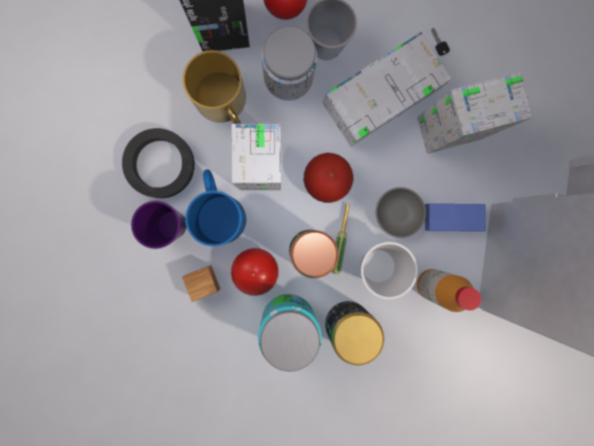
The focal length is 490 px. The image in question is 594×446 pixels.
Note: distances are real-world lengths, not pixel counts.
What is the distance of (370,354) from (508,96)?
39.0 cm

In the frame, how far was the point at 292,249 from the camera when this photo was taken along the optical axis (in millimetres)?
661

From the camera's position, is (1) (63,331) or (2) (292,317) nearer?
(2) (292,317)

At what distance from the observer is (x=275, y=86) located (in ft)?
2.338

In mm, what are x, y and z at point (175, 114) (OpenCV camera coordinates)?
(-194, -173, 775)

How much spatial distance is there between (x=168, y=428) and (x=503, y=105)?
0.687m

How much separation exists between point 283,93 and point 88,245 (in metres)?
0.387

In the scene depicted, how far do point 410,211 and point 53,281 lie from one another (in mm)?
577

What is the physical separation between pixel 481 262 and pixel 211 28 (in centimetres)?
55.3

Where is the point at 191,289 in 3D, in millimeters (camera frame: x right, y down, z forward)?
(-160, 99, 734)

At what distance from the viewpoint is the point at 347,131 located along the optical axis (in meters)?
0.742

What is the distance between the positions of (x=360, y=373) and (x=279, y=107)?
1.468ft

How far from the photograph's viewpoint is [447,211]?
30.01 inches

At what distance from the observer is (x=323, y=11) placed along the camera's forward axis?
72.6cm

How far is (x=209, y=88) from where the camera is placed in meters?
0.773

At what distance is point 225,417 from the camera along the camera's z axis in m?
0.775

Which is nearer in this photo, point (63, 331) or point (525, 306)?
point (525, 306)

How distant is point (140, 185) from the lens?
0.749 metres

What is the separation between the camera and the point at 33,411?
0.766 meters

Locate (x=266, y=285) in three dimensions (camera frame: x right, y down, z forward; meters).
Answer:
(-0.046, 0.093, 0.720)
